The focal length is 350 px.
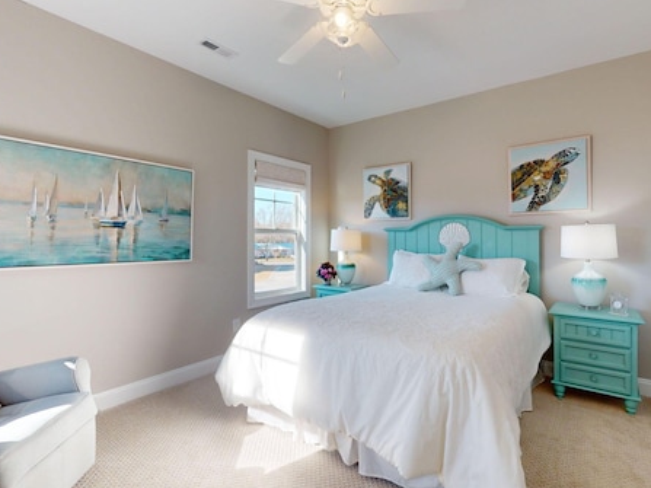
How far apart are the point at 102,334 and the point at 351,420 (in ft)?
6.79

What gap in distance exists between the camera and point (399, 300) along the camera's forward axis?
2732mm

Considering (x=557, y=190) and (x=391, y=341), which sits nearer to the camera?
(x=391, y=341)

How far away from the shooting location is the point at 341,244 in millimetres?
4142

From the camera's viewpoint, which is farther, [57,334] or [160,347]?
[160,347]

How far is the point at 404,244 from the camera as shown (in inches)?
156

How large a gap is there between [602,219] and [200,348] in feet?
12.3

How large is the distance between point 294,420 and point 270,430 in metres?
0.32

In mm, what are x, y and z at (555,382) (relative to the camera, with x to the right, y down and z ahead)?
(1821, 1088, 2667)

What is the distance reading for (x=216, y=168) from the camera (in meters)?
3.49

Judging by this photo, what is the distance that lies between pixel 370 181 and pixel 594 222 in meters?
2.35

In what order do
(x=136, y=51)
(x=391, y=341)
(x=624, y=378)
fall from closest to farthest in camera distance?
1. (x=391, y=341)
2. (x=624, y=378)
3. (x=136, y=51)

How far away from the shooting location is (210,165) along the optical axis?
3.44 meters

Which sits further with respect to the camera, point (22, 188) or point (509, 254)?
point (509, 254)

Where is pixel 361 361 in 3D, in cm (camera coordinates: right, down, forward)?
(20, 61, 182)

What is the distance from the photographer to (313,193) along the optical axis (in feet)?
14.9

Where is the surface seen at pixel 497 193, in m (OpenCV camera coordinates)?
(1.72, -0.51, 3.37)

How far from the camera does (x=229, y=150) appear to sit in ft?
11.8

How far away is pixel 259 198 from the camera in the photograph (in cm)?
398

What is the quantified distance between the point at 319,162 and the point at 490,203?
2199 millimetres

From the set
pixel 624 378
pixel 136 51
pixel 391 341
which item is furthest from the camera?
pixel 136 51

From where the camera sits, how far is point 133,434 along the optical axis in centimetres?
240

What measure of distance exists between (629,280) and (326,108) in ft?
11.0
